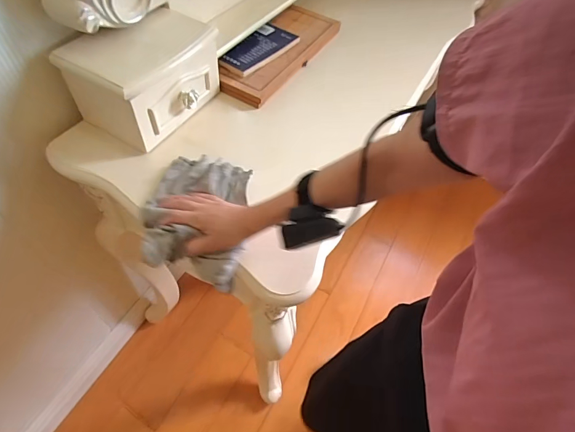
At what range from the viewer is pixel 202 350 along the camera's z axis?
125.0 cm

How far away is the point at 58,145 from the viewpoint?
2.037ft

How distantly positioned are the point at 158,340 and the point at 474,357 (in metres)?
1.199

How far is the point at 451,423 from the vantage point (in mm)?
245

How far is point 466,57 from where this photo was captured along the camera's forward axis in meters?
0.229

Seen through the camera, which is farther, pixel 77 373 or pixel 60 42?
pixel 77 373

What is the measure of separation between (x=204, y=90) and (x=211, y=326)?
0.839 m

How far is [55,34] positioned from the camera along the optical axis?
57.1 cm

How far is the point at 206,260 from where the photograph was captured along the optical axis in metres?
0.514

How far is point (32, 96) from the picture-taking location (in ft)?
1.904

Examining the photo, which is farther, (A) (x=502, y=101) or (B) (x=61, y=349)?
(B) (x=61, y=349)

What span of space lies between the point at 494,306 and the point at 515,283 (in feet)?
0.062

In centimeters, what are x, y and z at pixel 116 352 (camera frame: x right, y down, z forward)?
(-53.1, 41.6, 121.9)

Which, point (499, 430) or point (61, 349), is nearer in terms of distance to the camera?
point (499, 430)

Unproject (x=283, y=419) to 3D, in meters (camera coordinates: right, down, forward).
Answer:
(-0.010, 0.596, 1.162)

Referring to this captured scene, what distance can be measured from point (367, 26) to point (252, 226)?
2.890 feet

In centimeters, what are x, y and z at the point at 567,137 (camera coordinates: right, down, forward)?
(11.5, -3.3, 14.6)

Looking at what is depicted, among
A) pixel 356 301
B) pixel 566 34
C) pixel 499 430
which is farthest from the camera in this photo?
pixel 356 301

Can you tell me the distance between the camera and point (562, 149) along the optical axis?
0.148 metres

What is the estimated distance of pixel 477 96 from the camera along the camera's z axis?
220 millimetres

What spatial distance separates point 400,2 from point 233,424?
139.5 centimetres

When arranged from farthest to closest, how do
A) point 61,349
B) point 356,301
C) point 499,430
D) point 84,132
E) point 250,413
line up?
point 356,301
point 250,413
point 61,349
point 84,132
point 499,430

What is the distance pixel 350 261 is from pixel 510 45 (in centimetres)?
125.8
